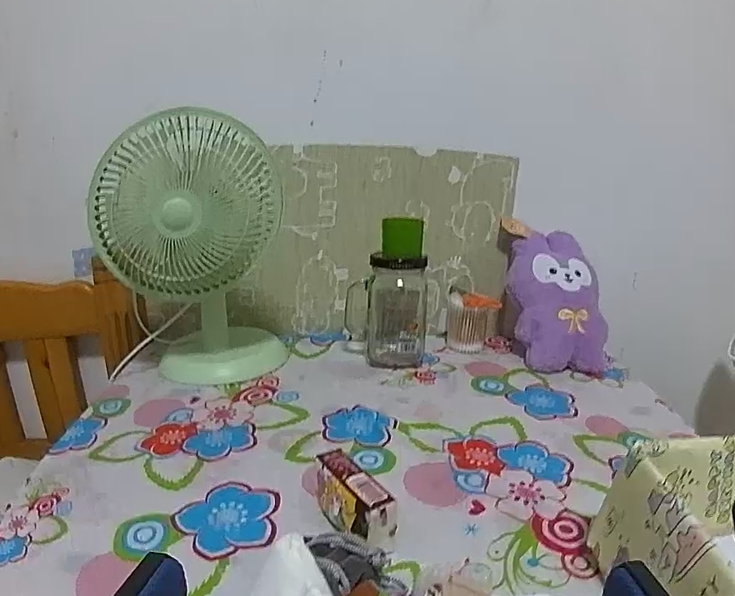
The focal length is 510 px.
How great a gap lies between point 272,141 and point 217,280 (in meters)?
0.26

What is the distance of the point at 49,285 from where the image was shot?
70.0cm

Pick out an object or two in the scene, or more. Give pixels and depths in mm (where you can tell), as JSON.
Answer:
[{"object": "green fan", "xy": [188, 254], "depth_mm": 512}, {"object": "glass jar", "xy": [397, 312]}, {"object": "purple plush rabbit", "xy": [559, 304], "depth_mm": 647}, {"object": "floral table", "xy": [255, 412], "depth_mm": 517}]

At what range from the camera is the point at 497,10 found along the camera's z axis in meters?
0.66

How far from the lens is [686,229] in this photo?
751 mm

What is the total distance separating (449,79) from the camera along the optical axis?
2.267 feet

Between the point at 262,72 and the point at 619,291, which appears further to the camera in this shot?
the point at 619,291

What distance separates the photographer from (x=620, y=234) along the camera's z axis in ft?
2.47

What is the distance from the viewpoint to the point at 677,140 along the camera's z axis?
0.71 metres

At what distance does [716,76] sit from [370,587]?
3.060 ft

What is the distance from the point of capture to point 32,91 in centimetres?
64.8

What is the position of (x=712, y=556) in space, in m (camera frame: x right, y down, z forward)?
(0.160, 0.110, 0.175)

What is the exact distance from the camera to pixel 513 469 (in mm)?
417

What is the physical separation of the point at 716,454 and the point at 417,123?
0.58m

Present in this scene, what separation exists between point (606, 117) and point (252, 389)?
0.65m

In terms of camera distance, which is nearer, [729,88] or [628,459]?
[628,459]

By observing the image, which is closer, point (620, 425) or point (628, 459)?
point (628, 459)

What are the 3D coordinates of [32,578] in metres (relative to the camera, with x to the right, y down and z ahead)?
(-0.241, 0.179, 0.264)
